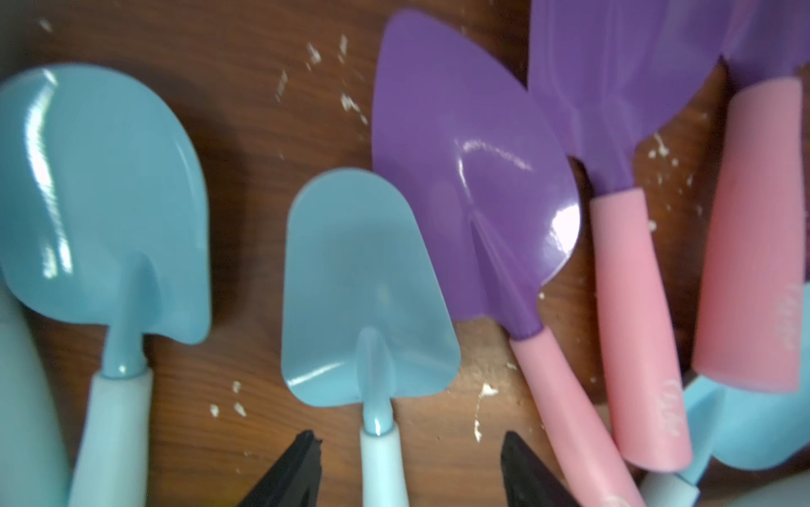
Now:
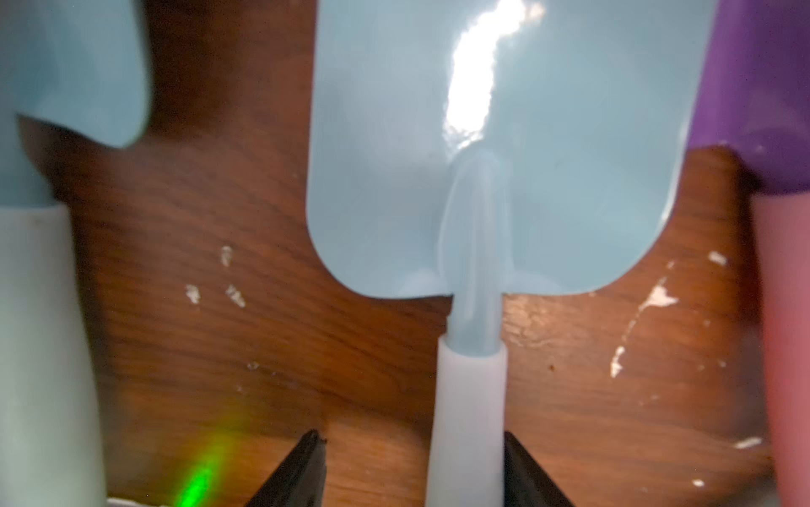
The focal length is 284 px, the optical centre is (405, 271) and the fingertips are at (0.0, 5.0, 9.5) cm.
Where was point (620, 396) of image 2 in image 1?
[486, 453]
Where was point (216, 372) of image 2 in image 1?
[223, 460]
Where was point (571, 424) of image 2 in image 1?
[461, 477]
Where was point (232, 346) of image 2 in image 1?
[235, 441]
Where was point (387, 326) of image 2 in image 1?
[332, 421]
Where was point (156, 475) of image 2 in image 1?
out of view
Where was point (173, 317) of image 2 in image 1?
[200, 425]
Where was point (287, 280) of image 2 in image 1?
[272, 398]
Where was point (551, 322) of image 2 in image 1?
[430, 410]
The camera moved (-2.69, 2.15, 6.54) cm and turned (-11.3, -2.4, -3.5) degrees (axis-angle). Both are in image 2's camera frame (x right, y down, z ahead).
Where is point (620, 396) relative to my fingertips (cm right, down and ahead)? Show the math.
Same point in image 1: (486, 453)
Lens distortion: small
With the camera's turn undone = (486, 453) rotated by (11.3, 2.4, 3.5) degrees = (482, 388)
Parallax in x = 482 - 620 = -138 px
Pixels from centre = 482 - 405 = 77 px
Depth = (focal length * move right - pixels from centre * move ahead) / parallax = (284 * (-2.69) - 77 * 6.54) / (-138) = (-763.96 - 503.58) / (-138) = -1267.54 / (-138) = 9.2 cm
Right of the camera: about 7.0 cm
Down from the camera: about 3.7 cm
From the fingertips = (right, down, depth) - fingertips = (7.0, 3.7, 9.2) - (0.0, 5.0, 9.5) = (7.0, -1.3, -0.3) cm
If I closed now, would that point be between the fingertips? no
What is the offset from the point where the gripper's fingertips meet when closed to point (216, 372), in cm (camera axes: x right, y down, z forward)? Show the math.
Same point in image 1: (223, 460)
Lens distortion: small
With the camera's turn undone = (223, 460) rotated by (11.3, 2.4, 3.5) degrees = (247, 375)
Parallax in x = 247 - 216 = 31 px
Pixels from centre = 247 - 405 = -158 px
Depth = (focal length * move right - pixels from centre * move ahead) / parallax = (284 * (-2.69) - (-158) * 6.54) / 31 = (-763.96 - (-1033.32)) / 31 = 269.36 / 31 = 8.7 cm
Right of the camera: about -5.8 cm
Down from the camera: about 2.8 cm
From the fingertips = (right, down, depth) - fingertips = (-5.8, 2.8, 8.7) - (0.0, 5.0, 9.5) = (-5.8, -2.2, -0.8) cm
If I closed now, would that point be between the fingertips? no
